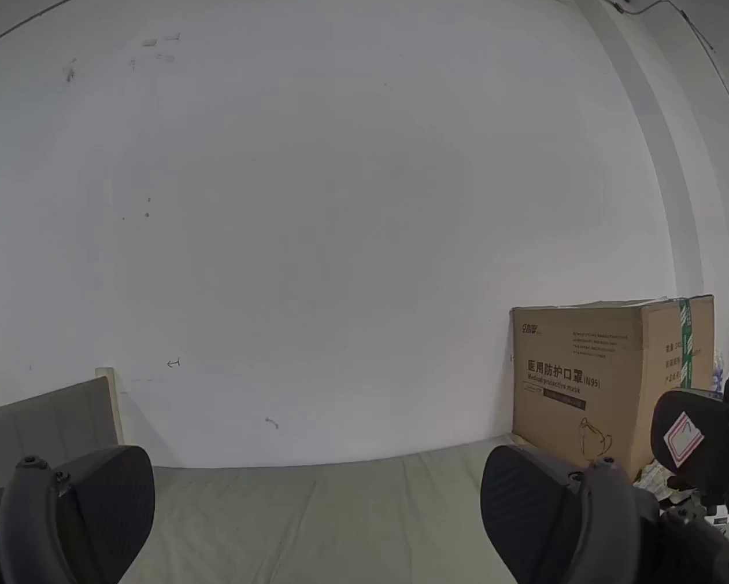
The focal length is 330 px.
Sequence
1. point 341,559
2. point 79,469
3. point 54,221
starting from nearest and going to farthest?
point 79,469
point 341,559
point 54,221

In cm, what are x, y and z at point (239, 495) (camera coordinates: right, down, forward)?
(-34.7, 59.7, 78.8)

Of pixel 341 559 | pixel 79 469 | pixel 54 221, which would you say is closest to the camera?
pixel 79 469

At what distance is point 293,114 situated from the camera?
3.619ft

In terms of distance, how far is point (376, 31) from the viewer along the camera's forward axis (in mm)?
1194

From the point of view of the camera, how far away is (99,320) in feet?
3.032

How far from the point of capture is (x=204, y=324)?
100.2 cm

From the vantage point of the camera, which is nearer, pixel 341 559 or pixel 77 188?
pixel 341 559

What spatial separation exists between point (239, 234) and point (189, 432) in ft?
2.348

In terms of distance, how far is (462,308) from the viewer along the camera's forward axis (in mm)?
1170

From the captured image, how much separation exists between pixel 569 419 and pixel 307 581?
86.6cm

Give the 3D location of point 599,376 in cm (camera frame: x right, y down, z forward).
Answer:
(66.8, 22.5, 76.1)

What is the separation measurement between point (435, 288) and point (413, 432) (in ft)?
1.690

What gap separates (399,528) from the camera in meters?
0.651

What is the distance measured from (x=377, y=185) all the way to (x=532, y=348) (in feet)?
2.639

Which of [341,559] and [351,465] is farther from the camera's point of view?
[351,465]

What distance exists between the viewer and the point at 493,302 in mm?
1196

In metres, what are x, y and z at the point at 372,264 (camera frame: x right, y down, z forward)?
(0.028, -0.092, 1.115)

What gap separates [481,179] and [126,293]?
1404mm

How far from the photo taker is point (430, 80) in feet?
3.978

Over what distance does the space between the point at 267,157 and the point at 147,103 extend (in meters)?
0.613

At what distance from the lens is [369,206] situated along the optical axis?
1.126m

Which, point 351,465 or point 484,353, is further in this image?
point 484,353
